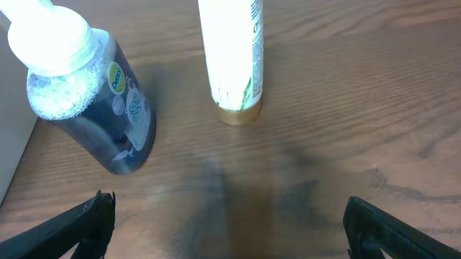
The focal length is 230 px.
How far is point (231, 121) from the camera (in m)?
0.23
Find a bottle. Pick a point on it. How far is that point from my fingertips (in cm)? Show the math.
Where the fingertips would meet: at (227, 214), depth ≈ 9.5 cm
Bottle: at (85, 94), depth ≈ 14.3 cm
Forward = object depth - fingertip depth = 14.3 - 9.5 = 4.8 cm
Right of the fingertips ≈ -8.8 cm
Down from the fingertips ≈ -5.6 cm
Distance = sqrt(forward^2 + right^2 + down^2) = sqrt(4.8^2 + (-8.8)^2 + (-5.6)^2) = 11.5 cm
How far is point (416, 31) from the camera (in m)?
0.30
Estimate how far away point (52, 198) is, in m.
0.20
